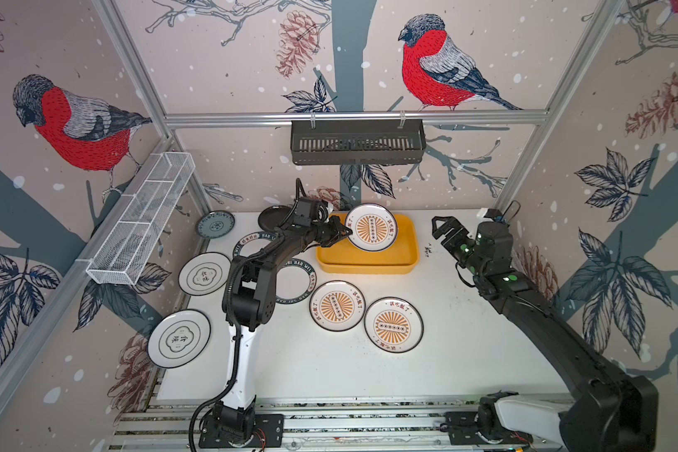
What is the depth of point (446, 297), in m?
0.975
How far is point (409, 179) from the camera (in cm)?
115.9
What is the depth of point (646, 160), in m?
0.639
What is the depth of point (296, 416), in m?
0.778
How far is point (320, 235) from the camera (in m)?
0.892
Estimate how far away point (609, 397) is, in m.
0.392
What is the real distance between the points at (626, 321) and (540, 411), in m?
0.374
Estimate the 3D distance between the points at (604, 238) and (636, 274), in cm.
11.1
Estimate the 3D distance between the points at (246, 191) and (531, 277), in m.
1.097
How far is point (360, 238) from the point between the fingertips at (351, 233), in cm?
3.4
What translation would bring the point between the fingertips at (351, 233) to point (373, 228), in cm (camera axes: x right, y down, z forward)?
7.5, -1.6, 1.6
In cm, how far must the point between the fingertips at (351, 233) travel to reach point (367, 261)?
10.7
